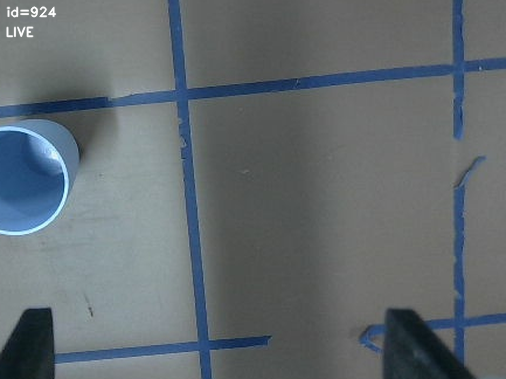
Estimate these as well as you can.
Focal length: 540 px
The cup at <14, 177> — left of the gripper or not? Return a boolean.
true
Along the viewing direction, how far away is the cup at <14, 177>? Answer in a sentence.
Seen from the camera, the cup at <14, 177> lies at a depth of 46.1 cm.
